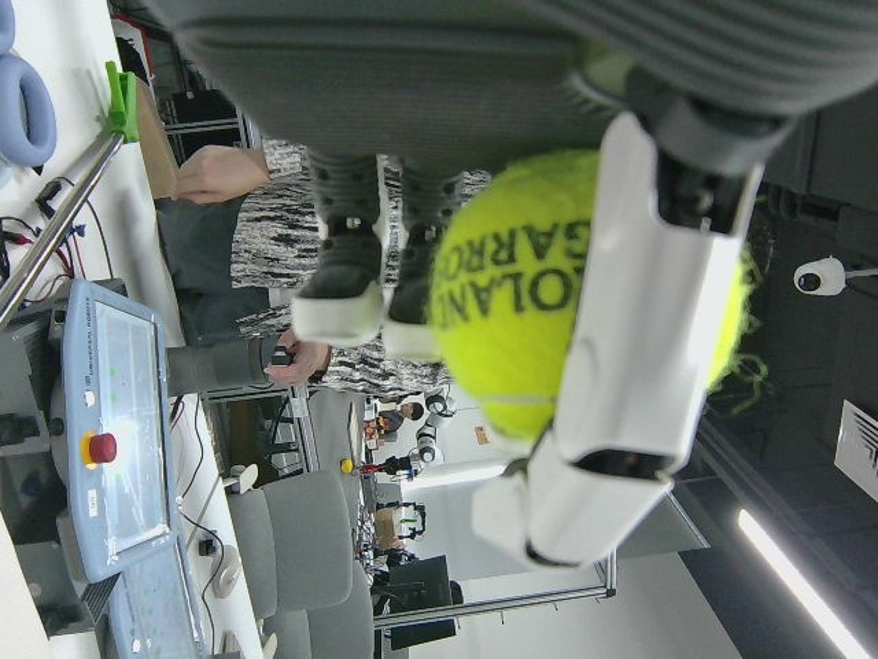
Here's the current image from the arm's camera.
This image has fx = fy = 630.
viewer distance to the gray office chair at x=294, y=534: 210.7 cm
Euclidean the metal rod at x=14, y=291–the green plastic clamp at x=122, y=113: 45.4 cm
